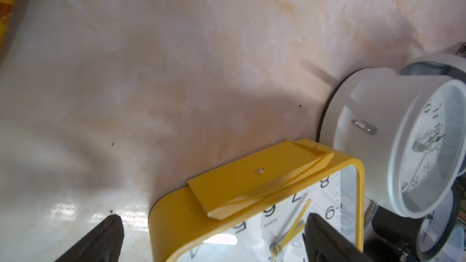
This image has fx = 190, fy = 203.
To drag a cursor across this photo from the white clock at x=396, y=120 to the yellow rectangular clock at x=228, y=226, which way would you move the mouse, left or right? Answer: Left.
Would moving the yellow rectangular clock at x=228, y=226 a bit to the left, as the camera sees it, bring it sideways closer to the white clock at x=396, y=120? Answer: No.
